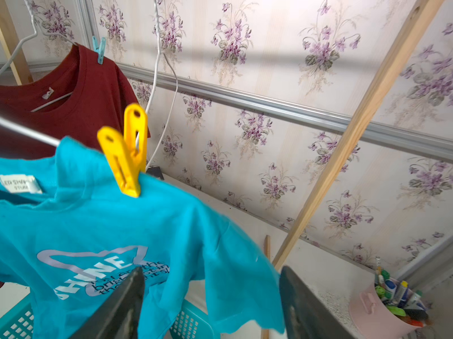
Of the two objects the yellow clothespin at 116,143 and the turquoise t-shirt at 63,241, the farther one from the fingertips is the turquoise t-shirt.
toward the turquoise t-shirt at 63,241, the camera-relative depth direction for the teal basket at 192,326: closer
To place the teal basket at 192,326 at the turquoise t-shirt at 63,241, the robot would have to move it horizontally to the left in the image.
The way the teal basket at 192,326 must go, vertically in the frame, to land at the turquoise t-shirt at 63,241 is up.
